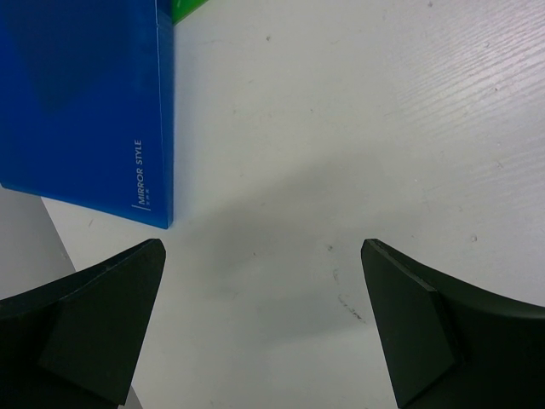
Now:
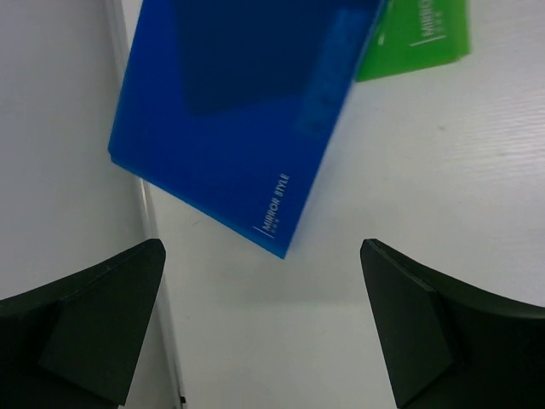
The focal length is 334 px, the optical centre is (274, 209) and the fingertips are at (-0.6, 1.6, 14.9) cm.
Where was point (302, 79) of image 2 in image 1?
[122, 35]
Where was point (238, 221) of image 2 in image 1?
[117, 205]
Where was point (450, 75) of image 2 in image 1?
out of view
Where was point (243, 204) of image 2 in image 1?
[115, 185]
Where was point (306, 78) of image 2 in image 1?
[125, 33]
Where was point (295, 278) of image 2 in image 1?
[189, 247]
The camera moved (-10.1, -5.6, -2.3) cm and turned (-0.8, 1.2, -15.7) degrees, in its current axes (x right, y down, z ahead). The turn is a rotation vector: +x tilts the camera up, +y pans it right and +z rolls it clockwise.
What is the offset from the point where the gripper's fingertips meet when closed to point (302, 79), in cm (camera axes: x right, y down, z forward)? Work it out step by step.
In image 1: (122, 35)
Lens distortion: small
With the camera's turn undone = (122, 35) rotated by (0.8, -1.2, 15.7) degrees = (167, -9)
Shift in x = 167 - 302 = -135 px
Pixels from centre = 167 - 274 = -107 px
Depth = (focal length × move right - pixels from centre × move ahead) / shift = (334 × (-10.1) - (-107) × (-2.3)) / (-135) = (-3373.4 - 246.1) / (-135) = -3619.5 / (-135) = 26.8 cm
Right of the camera = (x - centre x) × depth / focal length = (302 - 274) × 26.8 / 334 = 2.2 cm
Down from the camera = (y - centre y) × depth / focal length = (79 - 209) × 26.8 / 334 = -10.4 cm
Offset = (right, down, depth) - fingertips = (2.2, -10.4, 26.8) - (-0.6, 1.6, 14.9) = (2.8, -12.0, 11.9) cm
Between the fingers? no
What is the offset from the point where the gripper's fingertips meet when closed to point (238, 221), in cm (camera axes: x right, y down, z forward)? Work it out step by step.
In image 1: (117, 205)
Lens distortion: small
With the camera's turn undone = (117, 205) rotated by (0.8, -1.2, 15.7) degrees = (116, 157)
Shift in x = 116 - 238 = -122 px
Pixels from centre = 116 - 274 = -158 px
Depth = (focal length × move right - pixels from centre × move ahead) / shift = (334 × (-10.1) - (-158) × (-2.3)) / (-122) = (-3373.4 - 363.4) / (-122) = -3736.8 / (-122) = 30.6 cm
Right of the camera = (x - centre x) × depth / focal length = (238 - 274) × 30.6 / 334 = -3.3 cm
Down from the camera = (y - centre y) × depth / focal length = (221 - 209) × 30.6 / 334 = 1.1 cm
Offset = (right, down, depth) - fingertips = (-3.3, 1.1, 30.6) - (-0.6, 1.6, 14.9) = (-2.7, -0.5, 15.7) cm
Between the fingers? no
